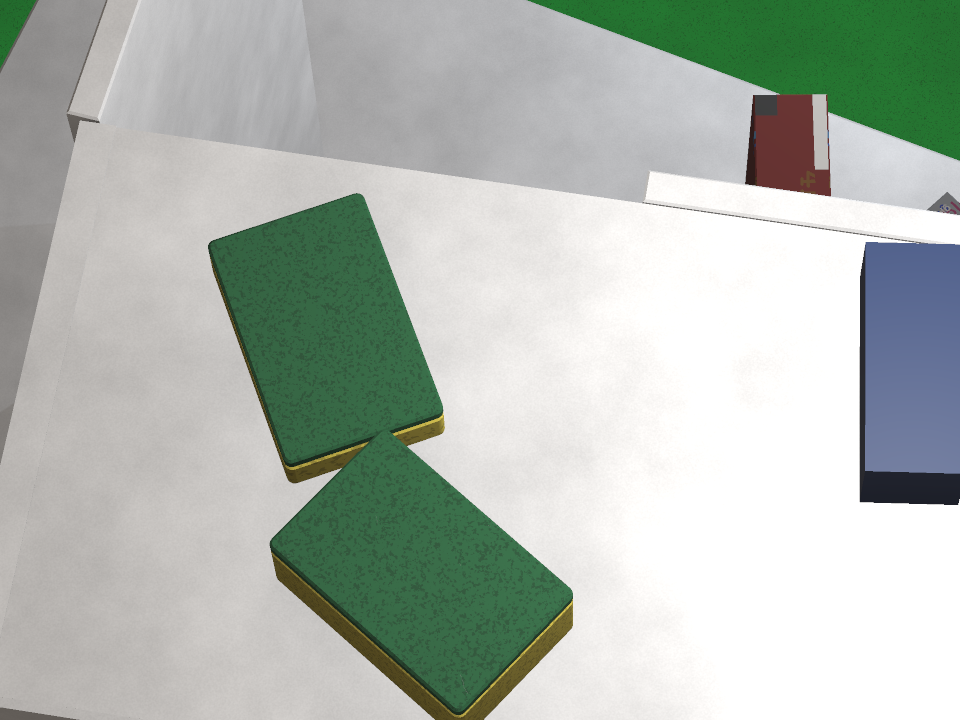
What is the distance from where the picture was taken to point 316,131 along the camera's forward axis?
6.740 feet

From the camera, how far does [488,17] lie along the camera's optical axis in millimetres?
2202

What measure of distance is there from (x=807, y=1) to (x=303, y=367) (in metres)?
1.713

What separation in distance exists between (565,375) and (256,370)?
0.121 meters

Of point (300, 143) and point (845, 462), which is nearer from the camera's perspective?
point (845, 462)

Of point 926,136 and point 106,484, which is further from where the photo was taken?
point 926,136

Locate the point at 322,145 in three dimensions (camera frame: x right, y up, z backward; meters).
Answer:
(-0.083, 0.113, -2.082)

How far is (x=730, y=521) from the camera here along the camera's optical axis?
4.939 ft

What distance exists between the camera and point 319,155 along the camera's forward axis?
2.080m

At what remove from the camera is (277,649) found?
1.490 m

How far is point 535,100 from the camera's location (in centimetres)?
218.2

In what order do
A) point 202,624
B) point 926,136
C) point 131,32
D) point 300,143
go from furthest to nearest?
point 926,136, point 300,143, point 131,32, point 202,624

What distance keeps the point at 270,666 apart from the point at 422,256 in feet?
0.582

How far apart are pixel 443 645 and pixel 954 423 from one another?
0.690ft

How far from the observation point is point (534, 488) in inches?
59.55

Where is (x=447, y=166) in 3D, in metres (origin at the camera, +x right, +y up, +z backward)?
(-0.018, 0.106, -2.168)

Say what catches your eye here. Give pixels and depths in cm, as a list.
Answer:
- block (910, 374): 149.0 cm

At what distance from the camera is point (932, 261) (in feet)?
4.947
